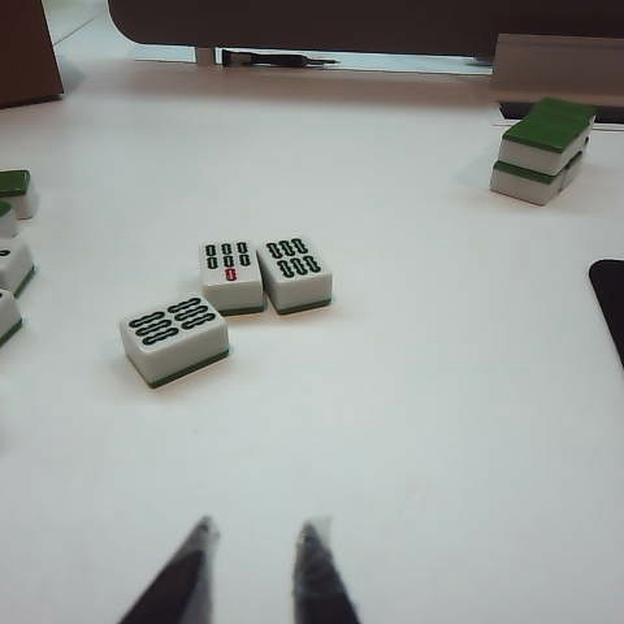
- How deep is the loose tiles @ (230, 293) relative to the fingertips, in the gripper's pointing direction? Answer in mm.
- About 221 millimetres along the axis.
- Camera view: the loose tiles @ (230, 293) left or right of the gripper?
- Left, I think.
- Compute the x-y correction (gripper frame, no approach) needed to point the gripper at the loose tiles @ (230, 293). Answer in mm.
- Move the gripper 38 millimetres left and 66 millimetres down.
